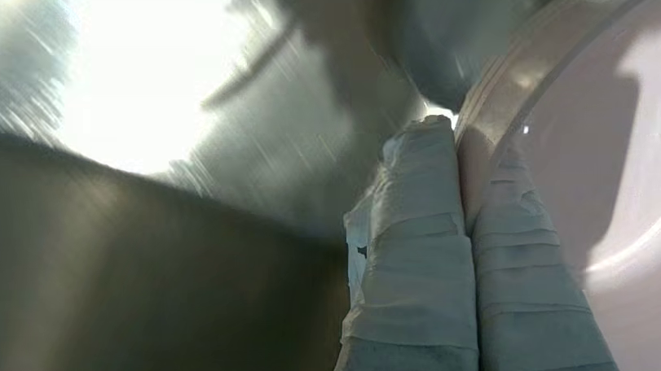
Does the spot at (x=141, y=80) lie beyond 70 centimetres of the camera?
no
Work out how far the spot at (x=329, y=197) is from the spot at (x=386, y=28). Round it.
12 centimetres
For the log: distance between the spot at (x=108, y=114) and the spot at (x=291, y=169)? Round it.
11 centimetres
